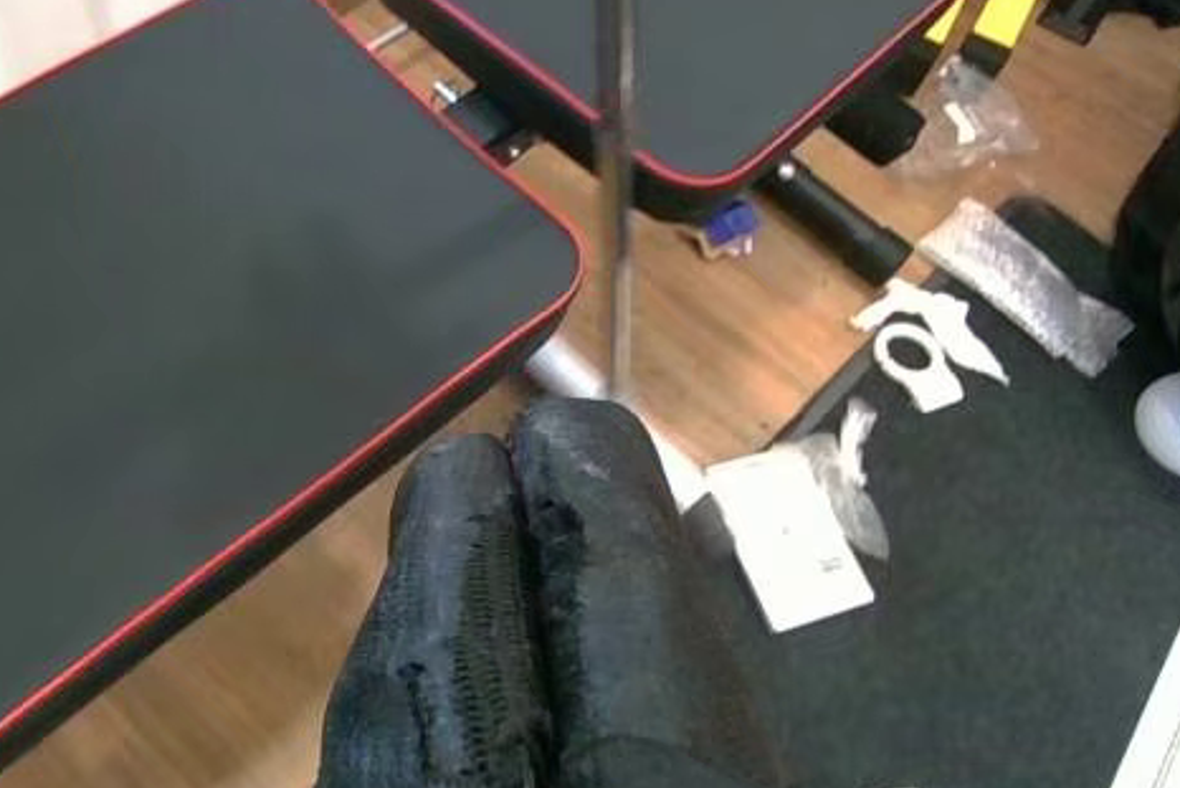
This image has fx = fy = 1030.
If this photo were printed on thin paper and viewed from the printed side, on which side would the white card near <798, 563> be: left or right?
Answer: Right
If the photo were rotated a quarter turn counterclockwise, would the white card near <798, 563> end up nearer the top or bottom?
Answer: Top
